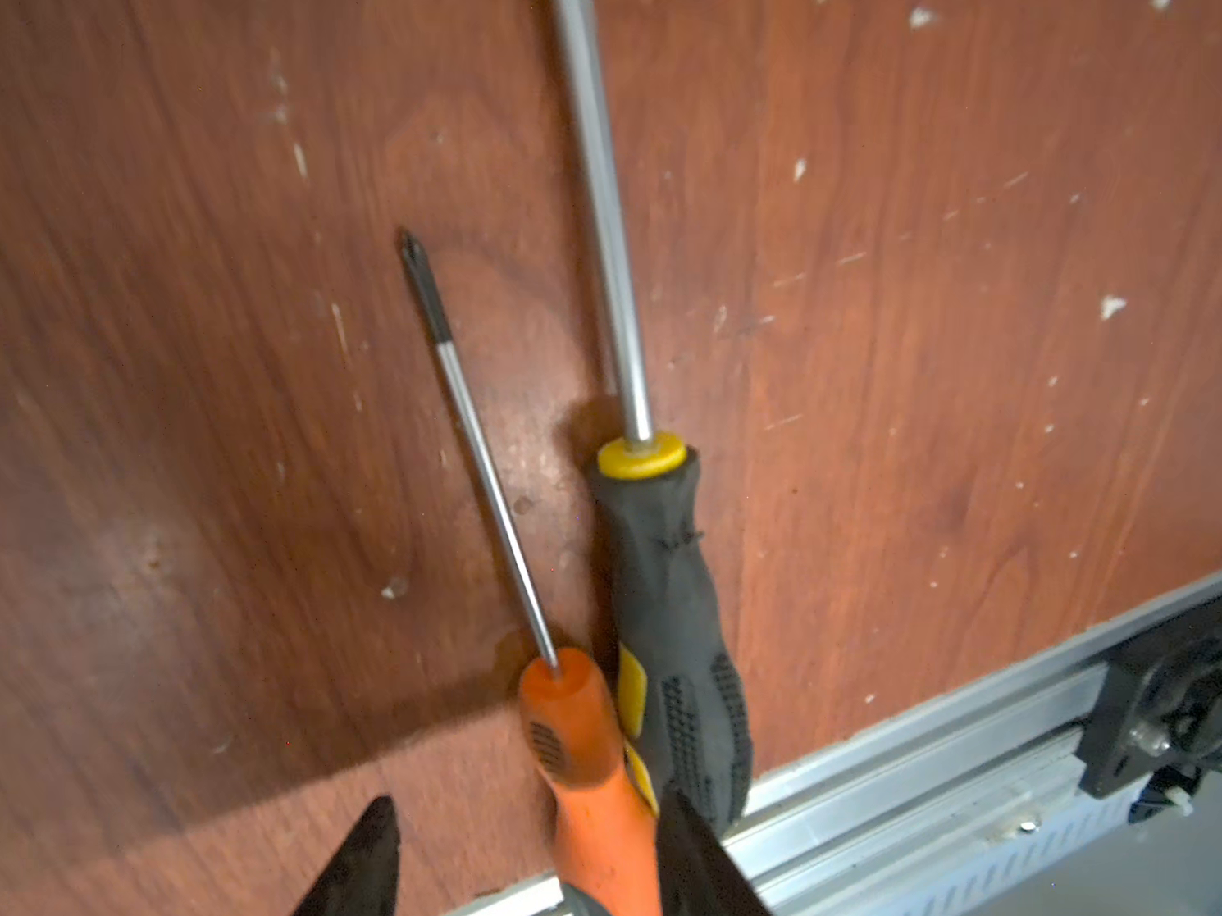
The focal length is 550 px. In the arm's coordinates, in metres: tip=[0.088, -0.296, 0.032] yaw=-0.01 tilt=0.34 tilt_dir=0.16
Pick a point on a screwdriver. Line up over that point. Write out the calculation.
Screwdriver: pixel (607, 869)
Spot straight below the gripper: (492, 709)
Gap right in the image ≈ 0.018 m
Gap up in the image ≈ -0.027 m
Image right, in the arm's axes = (cos(yaw), sin(yaw)) = (cos(-0.01), sin(-0.01)) = (1.000, -0.010)
Image up, in the arm's axes = (-sin(yaw), cos(yaw)) = (0.010, 1.000)
Move = gap right * image right + gap up * image up = 0.018 * (1.000, -0.010) + (-0.027) * (0.010, 1.000) = (0.018, -0.027) m
Goal = tip + move = (0.088, -0.296) + (0.018, -0.027) = (0.106, -0.323) m
Length of the move = sqrt(0.018^2 + (-0.027)^2) = 0.032 m
Lined up before the move (within 0.02 m)? 0.032 >= 0.02, so no
